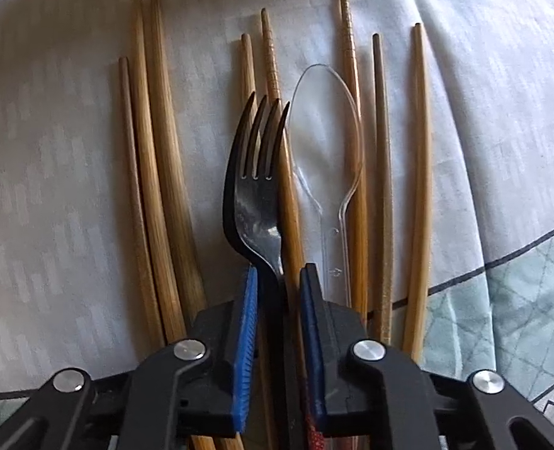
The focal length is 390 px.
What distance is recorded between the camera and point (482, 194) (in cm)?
15.6

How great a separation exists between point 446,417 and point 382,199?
9.2 centimetres

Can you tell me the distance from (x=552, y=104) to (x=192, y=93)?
0.632 feet

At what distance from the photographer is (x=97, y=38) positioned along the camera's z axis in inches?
5.21

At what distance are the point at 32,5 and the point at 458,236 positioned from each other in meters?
0.215

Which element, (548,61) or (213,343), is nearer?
(213,343)

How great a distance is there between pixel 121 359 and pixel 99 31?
0.423 feet

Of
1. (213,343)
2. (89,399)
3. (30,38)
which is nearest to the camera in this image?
(89,399)

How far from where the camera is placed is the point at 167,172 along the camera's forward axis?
13.2 cm

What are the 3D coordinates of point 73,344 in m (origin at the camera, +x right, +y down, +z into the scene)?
(-0.074, 0.046, 0.124)

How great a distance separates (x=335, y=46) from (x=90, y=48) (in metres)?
0.102

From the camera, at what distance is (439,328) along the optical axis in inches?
5.83

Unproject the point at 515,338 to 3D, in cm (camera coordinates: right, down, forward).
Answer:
(11.3, 5.8, 15.5)

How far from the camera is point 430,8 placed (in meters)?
0.160

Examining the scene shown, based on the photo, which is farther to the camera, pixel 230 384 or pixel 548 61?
pixel 548 61

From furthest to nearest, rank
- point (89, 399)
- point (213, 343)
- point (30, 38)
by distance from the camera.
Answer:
point (30, 38)
point (213, 343)
point (89, 399)

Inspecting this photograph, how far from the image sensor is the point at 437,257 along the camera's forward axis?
15.0cm

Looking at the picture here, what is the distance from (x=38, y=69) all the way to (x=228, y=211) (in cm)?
10.0

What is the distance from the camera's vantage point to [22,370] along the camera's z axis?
0.119 m

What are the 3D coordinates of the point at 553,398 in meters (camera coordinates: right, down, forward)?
(0.151, 0.101, 0.158)

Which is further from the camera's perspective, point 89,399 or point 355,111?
point 355,111

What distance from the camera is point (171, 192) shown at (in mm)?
132

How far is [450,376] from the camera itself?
0.148 m
